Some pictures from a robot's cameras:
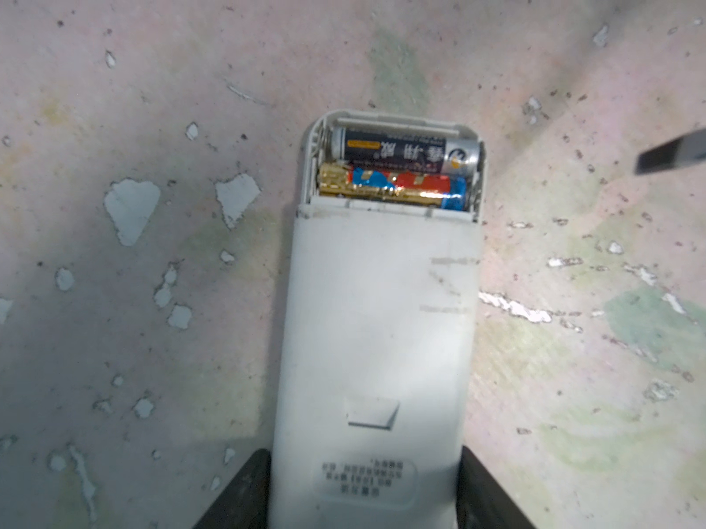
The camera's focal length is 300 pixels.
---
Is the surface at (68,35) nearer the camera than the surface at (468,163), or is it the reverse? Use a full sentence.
The nearer to the camera, of the surface at (68,35) and the surface at (468,163), is the surface at (468,163).
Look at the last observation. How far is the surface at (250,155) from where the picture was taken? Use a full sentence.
Relative to the camera, the surface at (250,155) sits at a depth of 10.2 cm.
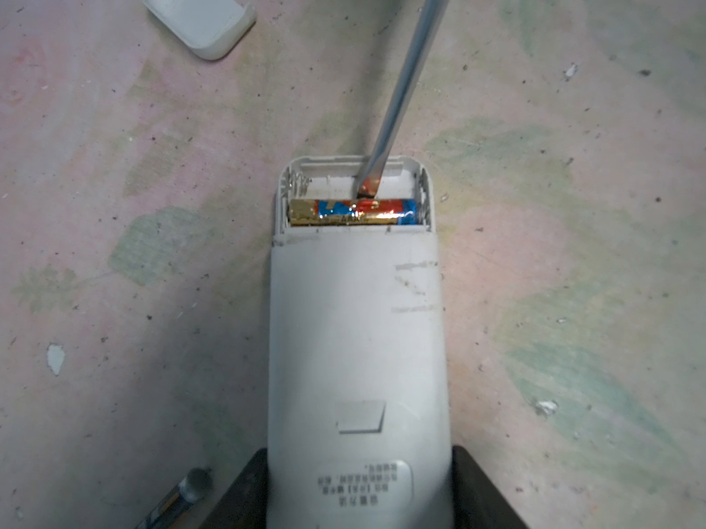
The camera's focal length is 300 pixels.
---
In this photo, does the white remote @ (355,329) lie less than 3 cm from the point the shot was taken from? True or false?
false
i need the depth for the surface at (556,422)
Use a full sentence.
From where the picture was taken, the surface at (556,422) is about 9.0 cm away.
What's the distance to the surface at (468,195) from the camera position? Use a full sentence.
Seen from the camera, the surface at (468,195) lies at a depth of 11.0 cm.
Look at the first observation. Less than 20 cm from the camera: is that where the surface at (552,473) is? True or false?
true
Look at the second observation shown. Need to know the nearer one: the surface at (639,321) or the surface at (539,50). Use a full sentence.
Comparing how far the surface at (639,321) and the surface at (539,50) are from the camera, the nearer is the surface at (639,321).
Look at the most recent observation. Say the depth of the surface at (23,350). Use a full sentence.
The surface at (23,350) has a depth from the camera of 13.6 cm.
